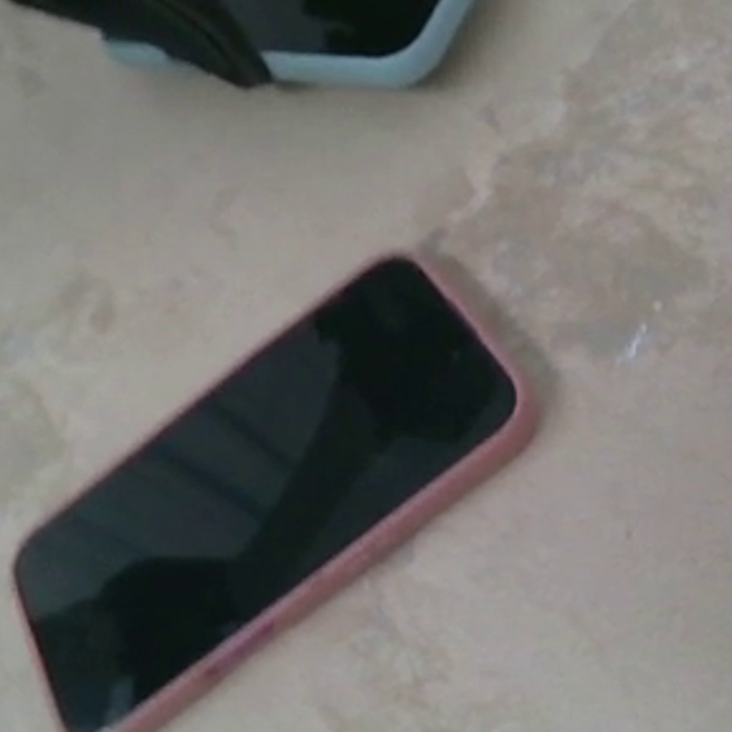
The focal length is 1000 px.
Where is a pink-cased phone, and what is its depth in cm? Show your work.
Position in the image: (269, 505)
Edges: (40, 668), (490, 323)
Size in pixels = sqrt((490 - 40)**2 + (668 - 323)**2) = 567 px
Physical size ~ 15.1 cm
Depth = focal length * physical size / size in pixels = 1000 * 15.1 / 567 = 26.6 cm
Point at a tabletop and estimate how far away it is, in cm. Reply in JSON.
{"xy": [713, 100], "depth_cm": 27.6}
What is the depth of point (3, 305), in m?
0.35
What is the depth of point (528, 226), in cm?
28.0
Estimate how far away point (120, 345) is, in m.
0.32
